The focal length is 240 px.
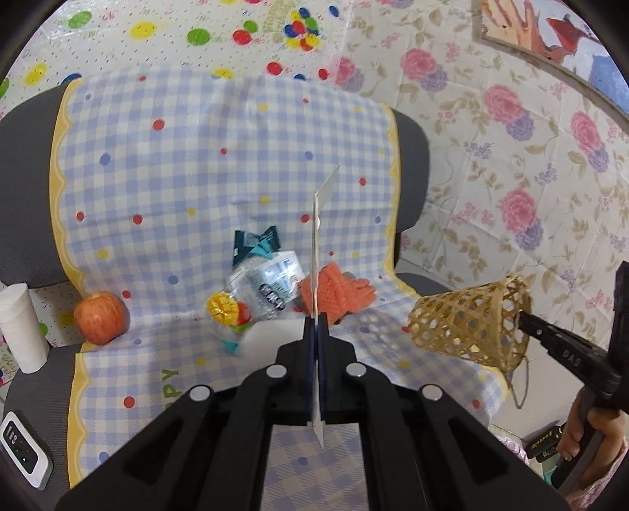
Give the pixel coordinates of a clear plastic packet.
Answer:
[271, 284]

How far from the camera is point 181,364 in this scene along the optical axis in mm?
237

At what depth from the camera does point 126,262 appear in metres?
0.250

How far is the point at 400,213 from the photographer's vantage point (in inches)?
19.14

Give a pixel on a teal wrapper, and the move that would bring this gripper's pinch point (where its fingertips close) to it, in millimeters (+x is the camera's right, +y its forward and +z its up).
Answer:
(255, 243), offset (-83, 212, 67)

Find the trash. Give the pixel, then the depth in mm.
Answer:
[468, 322], 172 mm

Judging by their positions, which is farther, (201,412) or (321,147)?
(321,147)

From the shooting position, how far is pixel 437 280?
2.127 ft

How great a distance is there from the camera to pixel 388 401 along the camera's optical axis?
62 mm

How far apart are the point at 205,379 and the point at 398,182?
1.548 ft

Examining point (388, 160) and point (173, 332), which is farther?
point (388, 160)

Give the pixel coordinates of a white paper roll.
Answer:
[22, 326]

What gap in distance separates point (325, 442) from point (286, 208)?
0.313 meters

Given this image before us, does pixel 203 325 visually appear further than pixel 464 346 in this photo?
Yes

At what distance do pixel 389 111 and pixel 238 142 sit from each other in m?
0.325

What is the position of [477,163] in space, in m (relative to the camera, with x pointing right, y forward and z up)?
(0.417, 0.476, 0.260)

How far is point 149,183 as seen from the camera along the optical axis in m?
0.227

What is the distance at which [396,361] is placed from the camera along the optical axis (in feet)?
0.986

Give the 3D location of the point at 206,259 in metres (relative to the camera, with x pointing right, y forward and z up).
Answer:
(-0.149, 0.316, 0.009)

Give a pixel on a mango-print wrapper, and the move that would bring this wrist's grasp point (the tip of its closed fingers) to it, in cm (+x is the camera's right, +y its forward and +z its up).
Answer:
(228, 311), offset (-10.4, 15.0, -2.1)

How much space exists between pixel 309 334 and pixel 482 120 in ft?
2.184

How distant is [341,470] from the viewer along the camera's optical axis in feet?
0.524

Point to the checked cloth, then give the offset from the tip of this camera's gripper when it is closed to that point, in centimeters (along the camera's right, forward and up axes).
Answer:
(196, 177), offset (-14.4, 13.0, 14.4)
